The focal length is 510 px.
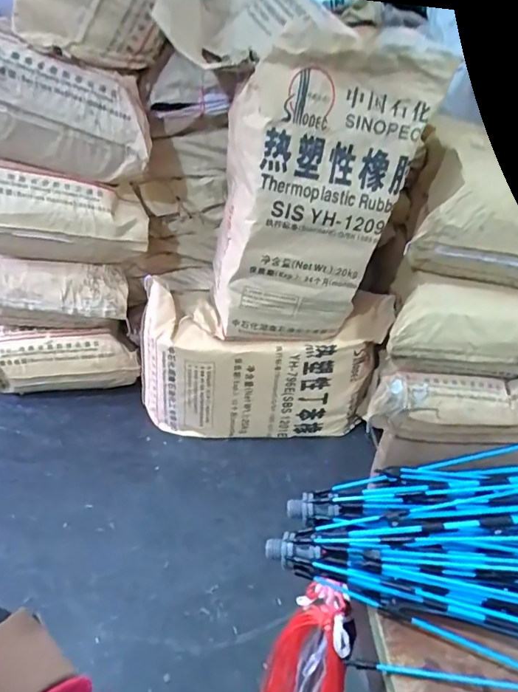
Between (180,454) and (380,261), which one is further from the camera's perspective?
(380,261)

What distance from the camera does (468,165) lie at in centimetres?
130.0

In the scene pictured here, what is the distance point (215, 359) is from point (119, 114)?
2.187 feet

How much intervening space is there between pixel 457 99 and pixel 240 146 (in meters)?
1.094

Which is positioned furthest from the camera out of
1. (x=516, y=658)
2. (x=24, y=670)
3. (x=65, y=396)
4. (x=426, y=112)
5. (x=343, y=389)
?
(x=65, y=396)

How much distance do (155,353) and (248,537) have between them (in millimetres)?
576

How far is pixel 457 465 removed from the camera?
372mm

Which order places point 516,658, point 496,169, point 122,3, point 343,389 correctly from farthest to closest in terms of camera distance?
point 343,389 > point 496,169 > point 122,3 > point 516,658

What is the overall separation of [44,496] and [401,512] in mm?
1274

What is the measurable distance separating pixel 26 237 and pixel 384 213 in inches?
39.01

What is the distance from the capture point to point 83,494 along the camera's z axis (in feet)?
4.546

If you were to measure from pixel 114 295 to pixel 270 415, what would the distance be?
631mm

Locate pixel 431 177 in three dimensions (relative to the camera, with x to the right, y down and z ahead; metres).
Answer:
(0.533, -0.521, 1.574)

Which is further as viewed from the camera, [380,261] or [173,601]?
[380,261]

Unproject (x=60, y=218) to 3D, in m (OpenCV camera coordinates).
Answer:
(-0.542, -0.346, 1.383)

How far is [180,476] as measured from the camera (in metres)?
1.513

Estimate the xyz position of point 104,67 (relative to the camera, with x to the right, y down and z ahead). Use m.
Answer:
(-0.352, -0.633, 1.156)

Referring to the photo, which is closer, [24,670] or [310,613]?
[24,670]

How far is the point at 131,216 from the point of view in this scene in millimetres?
1444

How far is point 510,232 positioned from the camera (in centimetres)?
127.6

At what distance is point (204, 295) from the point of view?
1.659m

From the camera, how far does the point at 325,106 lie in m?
1.120

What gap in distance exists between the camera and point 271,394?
1.525 m
